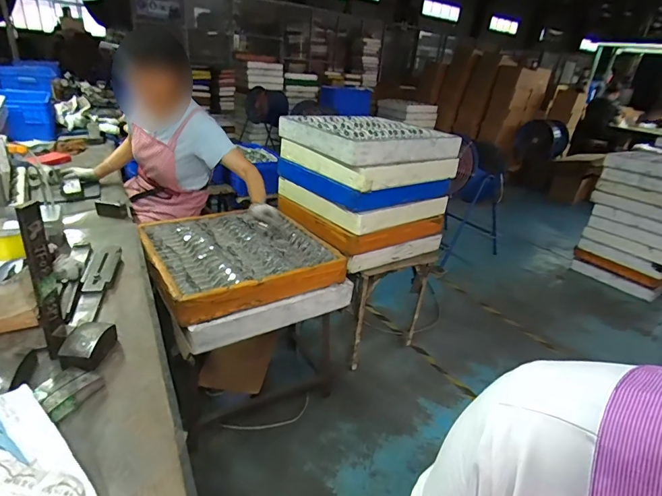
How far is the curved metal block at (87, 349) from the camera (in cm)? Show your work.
Edge pixels: (101, 322), (64, 368)
Actual size: about 10.3 cm
Apparent size = sqrt((101 - 64)^2 + (368 - 322)^2) = 59 px
Focal length: about 390 px
Distance = focal length * actual size / apparent size = 390 * 10.3 / 59 = 68.1 cm
